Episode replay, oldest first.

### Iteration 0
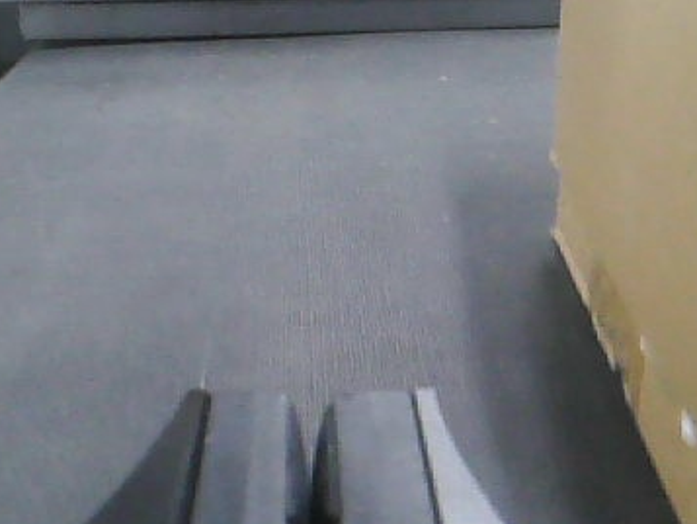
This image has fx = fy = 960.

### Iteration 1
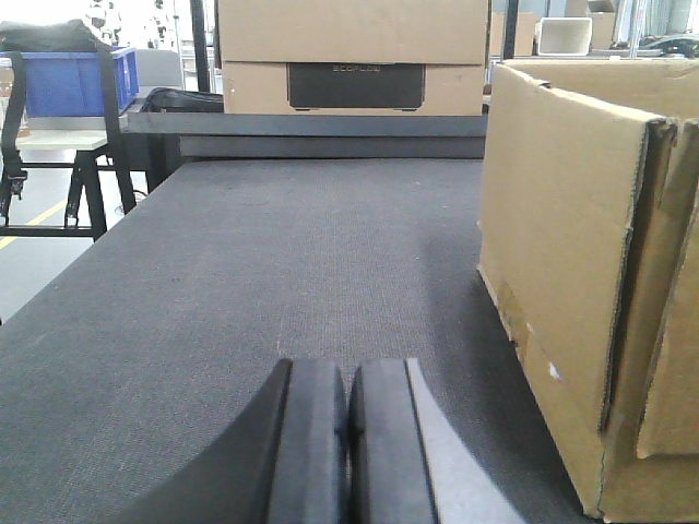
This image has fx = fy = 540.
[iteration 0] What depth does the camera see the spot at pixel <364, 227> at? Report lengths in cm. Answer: Approx. 57.1 cm.
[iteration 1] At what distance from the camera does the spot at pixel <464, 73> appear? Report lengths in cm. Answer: Approx. 97.3 cm.
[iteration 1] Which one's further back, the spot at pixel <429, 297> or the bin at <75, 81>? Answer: The bin at <75, 81>.
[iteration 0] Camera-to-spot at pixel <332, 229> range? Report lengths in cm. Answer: Approx. 56.9 cm.
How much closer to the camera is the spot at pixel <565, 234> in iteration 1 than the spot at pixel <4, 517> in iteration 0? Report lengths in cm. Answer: 7.4 cm.
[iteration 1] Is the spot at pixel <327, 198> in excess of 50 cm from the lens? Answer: Yes.
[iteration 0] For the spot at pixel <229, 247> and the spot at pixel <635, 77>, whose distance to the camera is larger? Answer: The spot at pixel <229, 247>.
